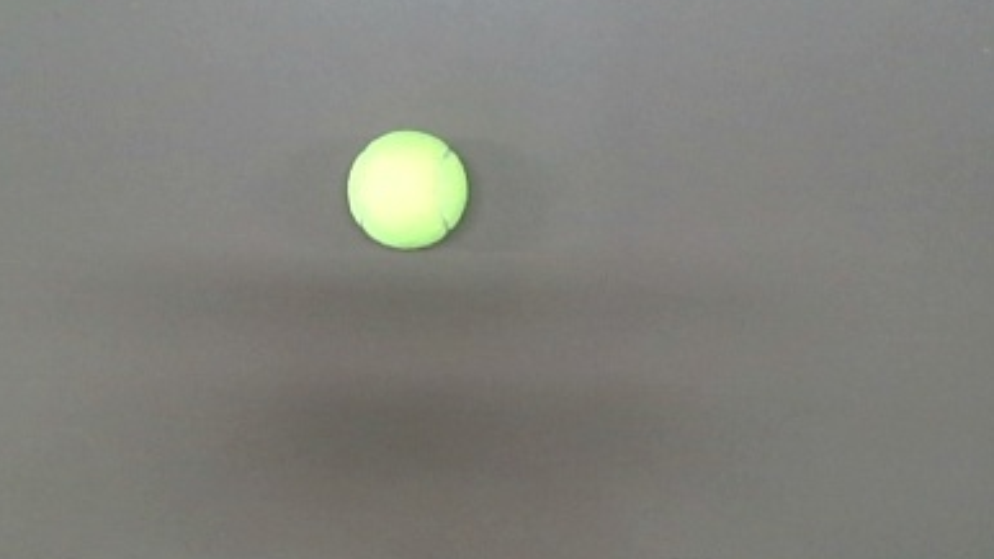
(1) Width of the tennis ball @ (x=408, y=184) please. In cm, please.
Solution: Close to 6.5 centimetres.
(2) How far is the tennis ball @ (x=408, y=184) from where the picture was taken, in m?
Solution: It's about 0.537 metres away.
